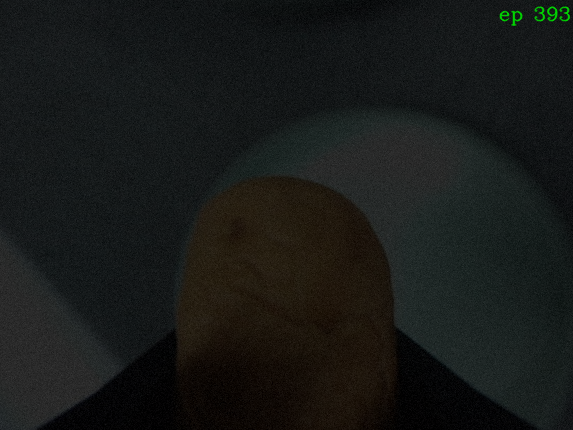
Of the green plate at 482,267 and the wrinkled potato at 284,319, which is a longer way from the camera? the green plate
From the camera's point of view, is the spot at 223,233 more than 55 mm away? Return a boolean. true
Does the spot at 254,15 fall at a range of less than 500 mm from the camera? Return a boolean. true
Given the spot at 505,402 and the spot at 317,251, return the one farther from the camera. the spot at 505,402
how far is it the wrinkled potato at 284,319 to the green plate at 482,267 about 183 mm
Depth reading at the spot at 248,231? about 100 mm
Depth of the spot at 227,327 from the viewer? about 91 mm
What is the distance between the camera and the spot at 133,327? about 283 mm
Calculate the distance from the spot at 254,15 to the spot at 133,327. about 204 mm
